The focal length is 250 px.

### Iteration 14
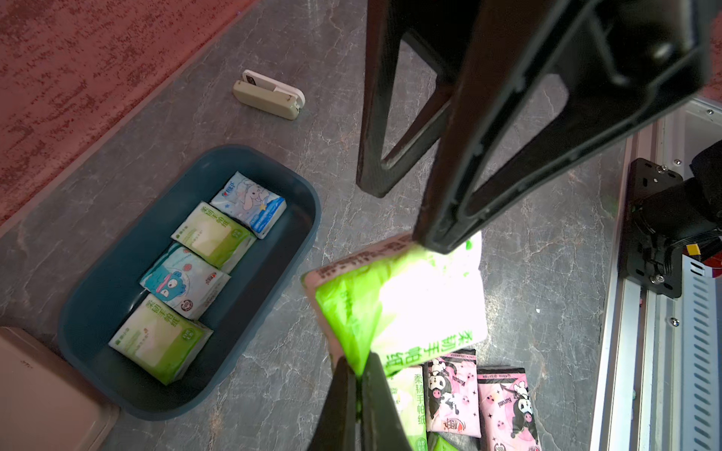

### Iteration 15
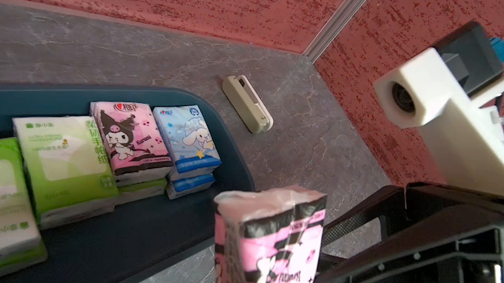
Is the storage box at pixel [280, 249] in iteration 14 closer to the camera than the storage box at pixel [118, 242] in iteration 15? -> no
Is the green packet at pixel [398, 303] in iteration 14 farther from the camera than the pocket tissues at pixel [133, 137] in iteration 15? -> no
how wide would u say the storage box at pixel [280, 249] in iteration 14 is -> 0.170 m
